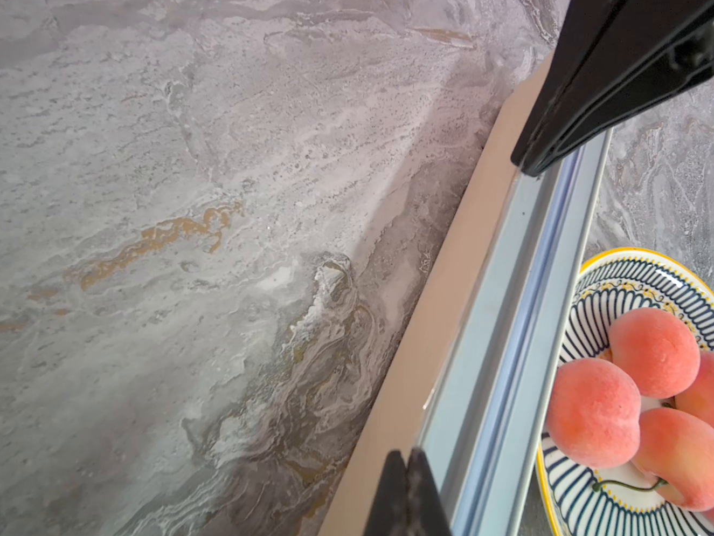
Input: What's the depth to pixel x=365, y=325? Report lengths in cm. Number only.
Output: 19.4
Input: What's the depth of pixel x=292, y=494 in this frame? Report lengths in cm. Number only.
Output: 16.8
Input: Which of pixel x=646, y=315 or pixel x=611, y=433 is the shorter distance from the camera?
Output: pixel x=611, y=433
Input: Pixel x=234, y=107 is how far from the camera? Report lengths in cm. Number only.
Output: 20.4
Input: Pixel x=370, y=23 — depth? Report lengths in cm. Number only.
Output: 24.3
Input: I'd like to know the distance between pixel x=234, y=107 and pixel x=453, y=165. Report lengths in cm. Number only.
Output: 13.4
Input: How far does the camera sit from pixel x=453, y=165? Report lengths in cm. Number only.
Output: 23.4
